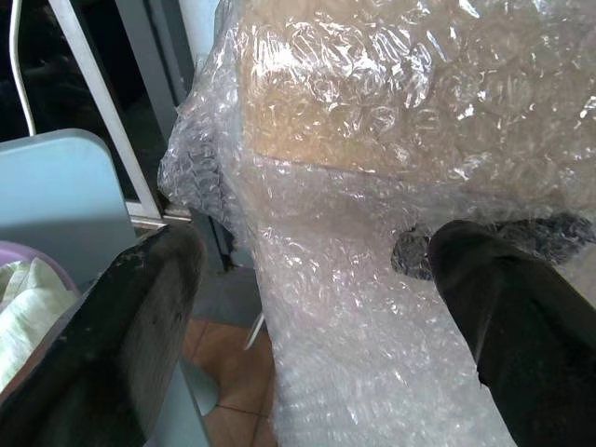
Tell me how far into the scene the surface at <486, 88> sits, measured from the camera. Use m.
0.088
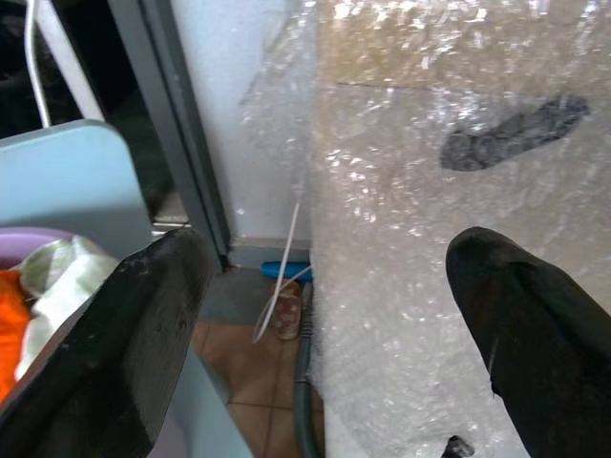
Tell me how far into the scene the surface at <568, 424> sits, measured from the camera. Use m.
0.061
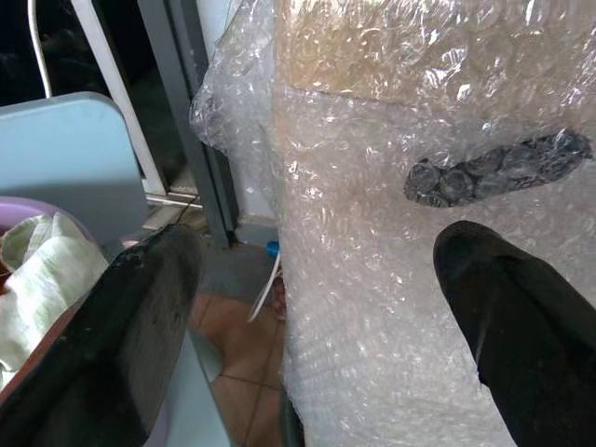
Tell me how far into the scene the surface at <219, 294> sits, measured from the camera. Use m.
0.935
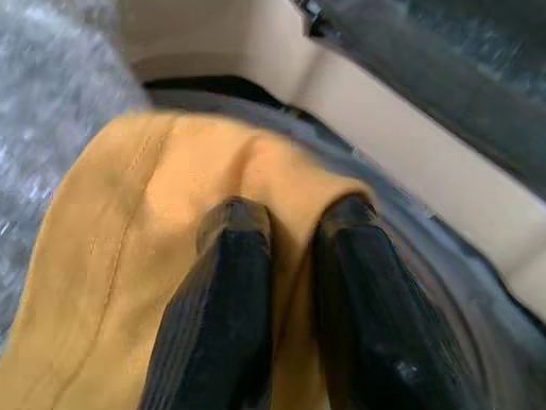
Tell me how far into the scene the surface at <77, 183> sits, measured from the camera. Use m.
0.106
